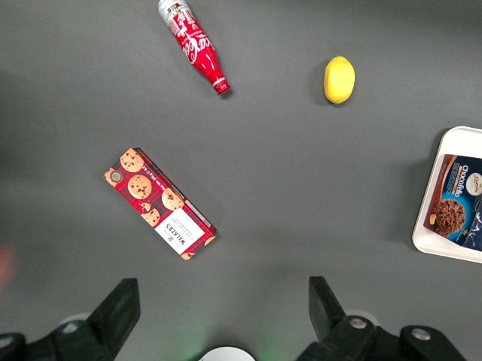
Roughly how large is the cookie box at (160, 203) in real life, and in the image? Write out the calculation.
Actual size ≈ 22.6 cm
Edges: (118, 159), (202, 246)
Apparent size = √((202 − 118)² + (246 − 159)²) = 121 px
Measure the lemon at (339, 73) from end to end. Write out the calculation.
Actual size ≈ 8.0 cm
Edges: (339, 56), (339, 103)
Apparent size = 103 − 56 = 47 px
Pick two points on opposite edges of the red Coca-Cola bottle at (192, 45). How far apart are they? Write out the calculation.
Actual size ≈ 4.6 cm
Edges: (184, 51), (207, 37)
Apparent size = √((207 − 184)² + (51 − 37)²) = 27 px
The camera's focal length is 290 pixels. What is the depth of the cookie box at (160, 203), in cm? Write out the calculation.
Depth = focal length × actual size / apparent size = 290 × 22.6 / 121 = 54.2 cm
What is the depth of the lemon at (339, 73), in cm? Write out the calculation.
Depth = focal length × actual size / apparent size = 290 × 8.0 / 47 = 49.4 cm
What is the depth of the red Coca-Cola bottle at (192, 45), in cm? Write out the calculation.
Depth = focal length × actual size / apparent size = 290 × 4.6 / 27 = 49.4 cm
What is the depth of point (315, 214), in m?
0.593
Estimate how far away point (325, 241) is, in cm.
60.7
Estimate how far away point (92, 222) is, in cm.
59.3
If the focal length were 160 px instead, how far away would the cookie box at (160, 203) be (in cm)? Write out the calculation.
Depth = focal length × actual size / apparent size = 160 × 22.6 / 121 = 29.9 cm
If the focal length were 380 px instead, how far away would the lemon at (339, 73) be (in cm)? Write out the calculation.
Depth = focal length × actual size / apparent size = 380 × 8.0 / 47 = 64.7 cm
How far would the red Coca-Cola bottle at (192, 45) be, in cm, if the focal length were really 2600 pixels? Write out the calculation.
Depth = focal length × actual size / apparent size = 2600 × 4.6 / 27 = 443.0 cm
